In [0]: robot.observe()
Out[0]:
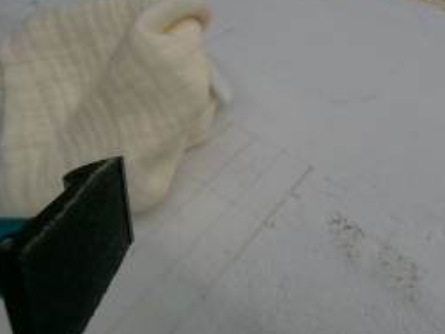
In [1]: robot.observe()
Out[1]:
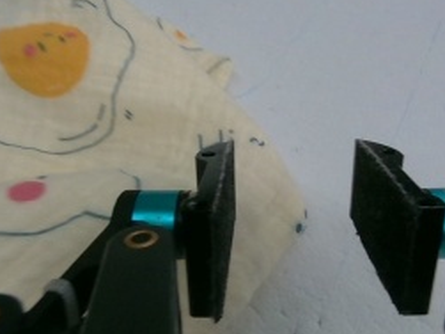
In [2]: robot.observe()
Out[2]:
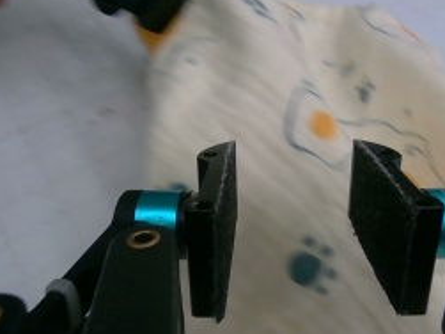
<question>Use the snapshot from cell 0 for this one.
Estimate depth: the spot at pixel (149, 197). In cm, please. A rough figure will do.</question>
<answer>19</answer>
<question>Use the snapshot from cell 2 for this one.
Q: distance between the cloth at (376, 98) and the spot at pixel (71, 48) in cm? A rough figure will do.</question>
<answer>18</answer>
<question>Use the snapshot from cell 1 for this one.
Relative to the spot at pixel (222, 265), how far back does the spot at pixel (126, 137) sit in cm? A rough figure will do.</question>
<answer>9</answer>
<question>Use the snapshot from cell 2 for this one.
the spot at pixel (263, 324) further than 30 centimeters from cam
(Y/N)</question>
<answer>N.</answer>
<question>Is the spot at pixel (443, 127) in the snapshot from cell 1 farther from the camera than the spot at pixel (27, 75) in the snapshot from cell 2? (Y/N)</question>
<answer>N.</answer>
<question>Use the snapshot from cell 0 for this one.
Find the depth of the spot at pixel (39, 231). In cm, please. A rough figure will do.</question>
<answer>7</answer>
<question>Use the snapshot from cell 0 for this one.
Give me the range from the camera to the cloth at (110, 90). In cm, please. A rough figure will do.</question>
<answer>18</answer>
